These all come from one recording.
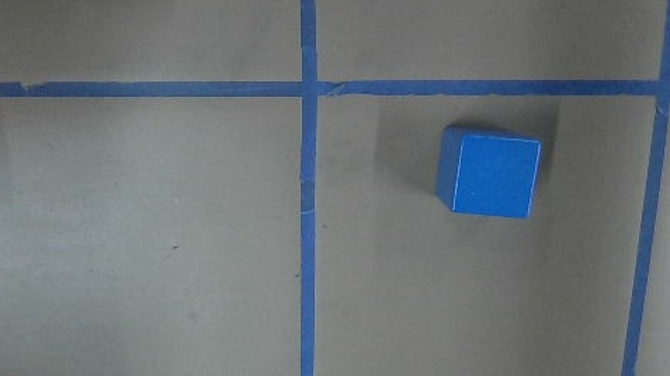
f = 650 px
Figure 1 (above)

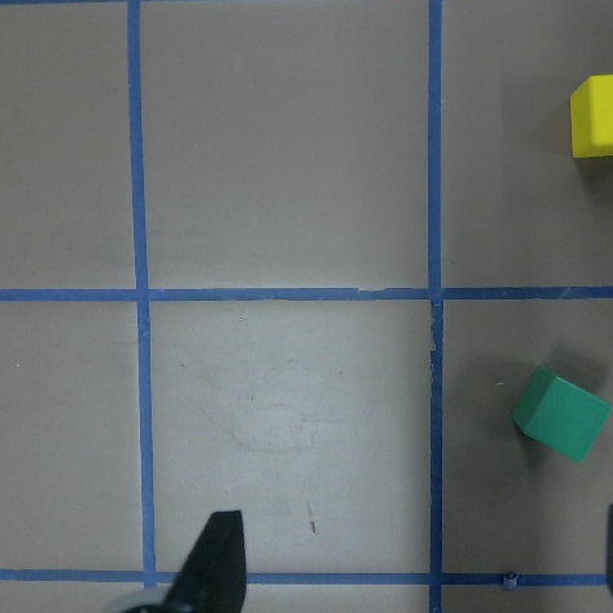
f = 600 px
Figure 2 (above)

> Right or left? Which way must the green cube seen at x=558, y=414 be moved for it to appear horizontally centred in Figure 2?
left
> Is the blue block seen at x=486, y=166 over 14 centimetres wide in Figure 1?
no
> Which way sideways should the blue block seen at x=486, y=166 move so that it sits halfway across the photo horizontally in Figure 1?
left
